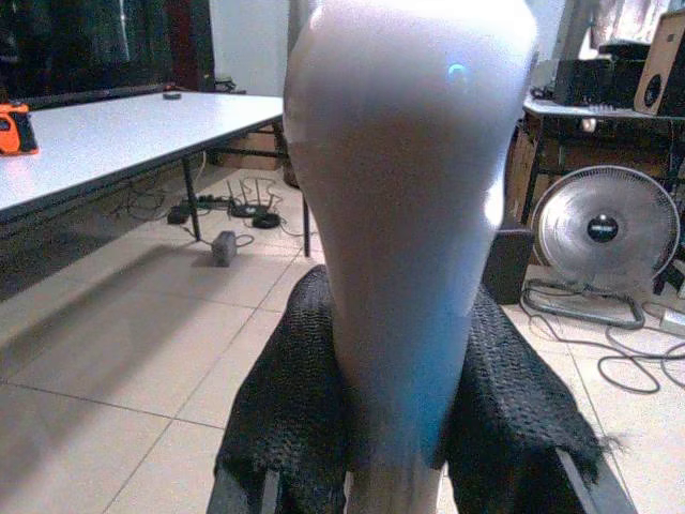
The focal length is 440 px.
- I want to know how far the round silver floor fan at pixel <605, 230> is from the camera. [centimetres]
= 129.8
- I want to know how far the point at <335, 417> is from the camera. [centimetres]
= 5.9
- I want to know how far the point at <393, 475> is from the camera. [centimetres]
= 6.8
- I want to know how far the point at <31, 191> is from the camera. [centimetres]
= 58.8
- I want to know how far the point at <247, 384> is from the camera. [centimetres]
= 6.5
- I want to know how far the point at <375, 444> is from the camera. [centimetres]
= 6.5
